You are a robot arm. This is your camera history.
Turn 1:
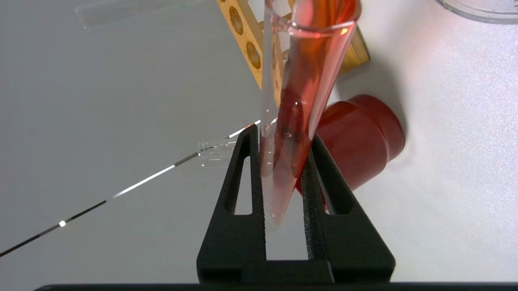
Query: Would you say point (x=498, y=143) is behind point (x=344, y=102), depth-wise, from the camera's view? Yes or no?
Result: No.
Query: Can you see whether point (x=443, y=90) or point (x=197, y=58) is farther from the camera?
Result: Point (x=197, y=58).
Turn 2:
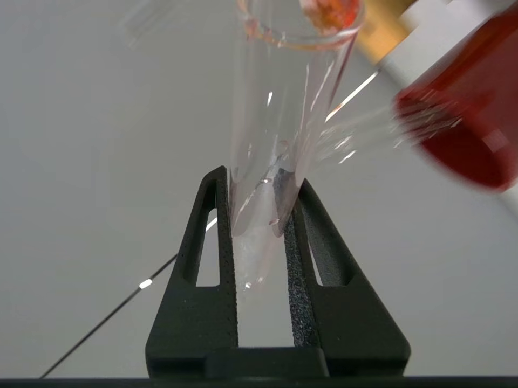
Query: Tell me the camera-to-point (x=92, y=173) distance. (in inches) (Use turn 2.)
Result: About 16.1 inches.
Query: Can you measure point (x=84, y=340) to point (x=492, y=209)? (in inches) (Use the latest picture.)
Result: About 20.7 inches.
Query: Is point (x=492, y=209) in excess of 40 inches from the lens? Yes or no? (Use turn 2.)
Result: No.
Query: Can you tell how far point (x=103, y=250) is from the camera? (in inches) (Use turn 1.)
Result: About 14.8 inches.
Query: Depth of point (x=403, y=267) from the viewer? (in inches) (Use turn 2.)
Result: About 16.9 inches.
